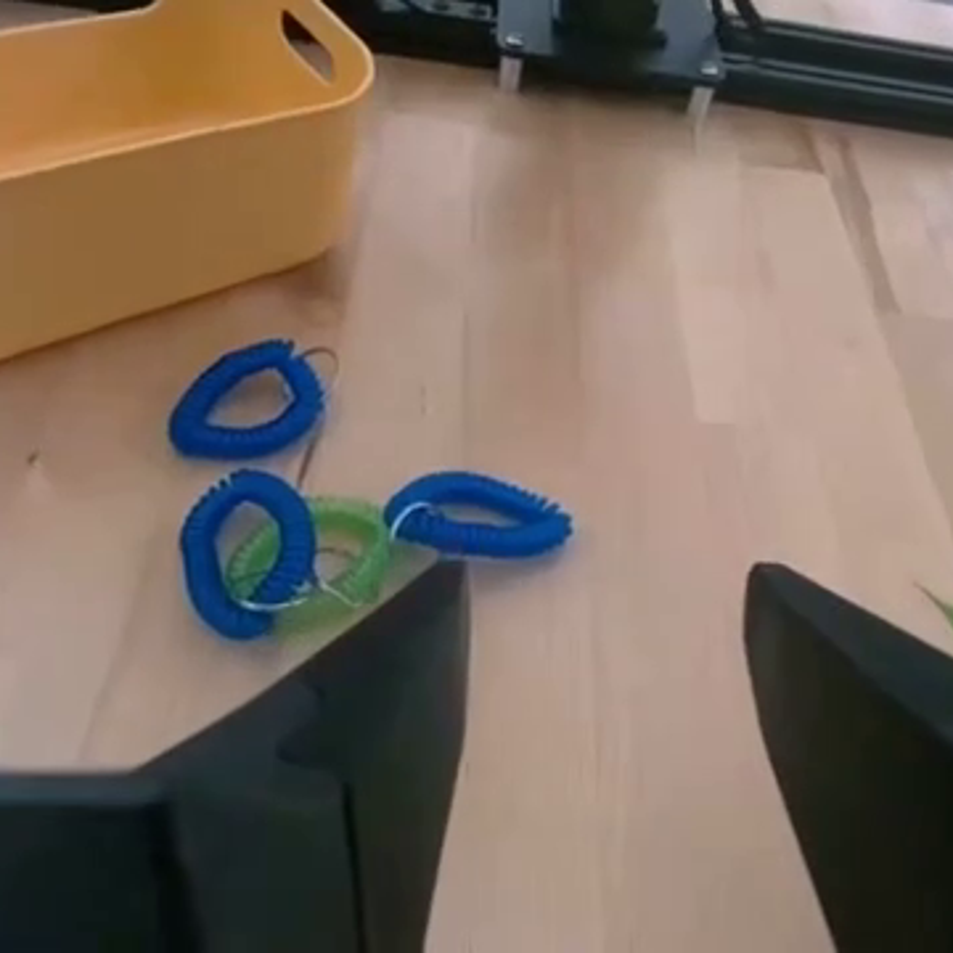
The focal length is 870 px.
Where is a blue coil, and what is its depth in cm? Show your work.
Pixel: (213, 440)
Edges: (178, 452), (308, 365)
Size in pixels = √((308 − 178)² + (452 − 365)²) = 156 px
Real size ≈ 5.4 cm
Distance = focal length × real size / size in pixels = 870 × 5.4 / 156 = 30.1 cm
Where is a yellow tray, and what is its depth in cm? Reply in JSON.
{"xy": [19, 183], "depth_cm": 25.2}
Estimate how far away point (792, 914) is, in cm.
23.2
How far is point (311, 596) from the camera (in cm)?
25.3
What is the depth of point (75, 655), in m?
0.24
